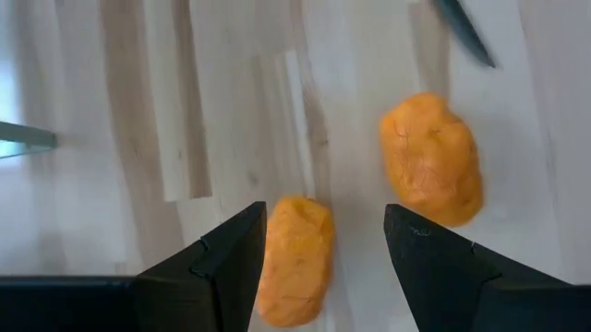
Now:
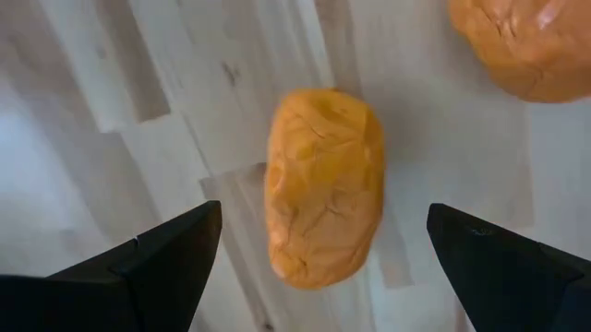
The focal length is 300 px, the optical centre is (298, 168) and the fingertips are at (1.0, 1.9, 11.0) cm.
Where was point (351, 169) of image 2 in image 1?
[310, 247]
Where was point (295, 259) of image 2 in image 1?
[269, 302]
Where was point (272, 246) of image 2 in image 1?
[258, 291]
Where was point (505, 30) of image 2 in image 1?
[402, 182]
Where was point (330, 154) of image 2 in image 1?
[299, 237]
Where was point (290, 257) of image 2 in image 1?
[267, 300]
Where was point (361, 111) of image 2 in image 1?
[322, 214]
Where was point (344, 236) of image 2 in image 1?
[303, 291]
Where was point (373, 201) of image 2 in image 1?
[322, 269]
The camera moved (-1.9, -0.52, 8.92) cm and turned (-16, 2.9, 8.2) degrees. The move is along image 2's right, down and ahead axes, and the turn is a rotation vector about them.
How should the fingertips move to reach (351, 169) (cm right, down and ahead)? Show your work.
Match in image 1: (310, 247)
Lens distortion: small
Without the rotation = (310, 247) rotated by (16, -2.9, -8.2) degrees = (299, 160)
Disparity in x = 299 - 351 = -52 px
Pixels from centre = 299 - 298 = 1 px
Depth = (focal length × move right - pixels from centre × move ahead) / disparity = (300 × (-1.9) - 1 × 8.92) / (-52) = (-570 - 8.92) / (-52) = -578.92 / (-52) = 11.1 cm
Right of the camera = (x - centre x) × depth / focal length = (351 - 298) × 11.1 / 300 = 2.0 cm
Down from the camera = (y - centre y) × depth / focal length = (169 - 168) × 11.1 / 300 = 0.0 cm
Offset = (right, down, depth) - fingertips = (2.0, 0.0, 11.1) - (1.0, 1.9, 11.0) = (1.0, -1.9, 0.1) cm
If I closed now, would that point be between the fingertips? maybe
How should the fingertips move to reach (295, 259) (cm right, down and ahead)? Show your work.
Match in image 1: (269, 302)
Lens distortion: small
Without the rotation = (269, 302) rotated by (16, -2.9, -8.2) degrees = (269, 215)
Disparity in y = 215 - 259 = -44 px
Pixels from centre = 215 - 168 = 47 px
Depth = (focal length × move down - pixels from centre × move ahead) / disparity = (300 × (-0.52) - 47 × 8.92) / (-44) = (-156 - 419.24) / (-44) = -575.24 / (-44) = 13.1 cm
Right of the camera = (x - centre x) × depth / focal length = (295 - 298) × 13.1 / 300 = -0.1 cm
Down from the camera = (y - centre y) × depth / focal length = (259 - 168) × 13.1 / 300 = 4.0 cm
Offset = (right, down, depth) - fingertips = (-0.1, 4.0, 13.1) - (1.0, 1.9, 11.0) = (-1.1, 2.1, 2.1) cm
If I closed now, would that point be between the fingertips? no
